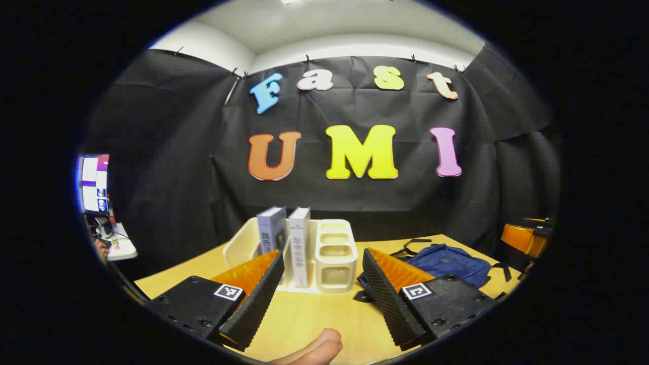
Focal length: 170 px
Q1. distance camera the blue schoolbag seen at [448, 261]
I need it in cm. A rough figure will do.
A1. Roughly 32 cm

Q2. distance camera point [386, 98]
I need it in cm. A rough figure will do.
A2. Roughly 70 cm

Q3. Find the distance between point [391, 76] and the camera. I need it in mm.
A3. Roughly 698 mm

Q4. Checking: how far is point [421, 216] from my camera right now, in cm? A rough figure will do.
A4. Roughly 66 cm

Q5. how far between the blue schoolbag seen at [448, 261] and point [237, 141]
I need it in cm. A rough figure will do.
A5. Roughly 115 cm

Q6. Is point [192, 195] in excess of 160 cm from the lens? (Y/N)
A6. N

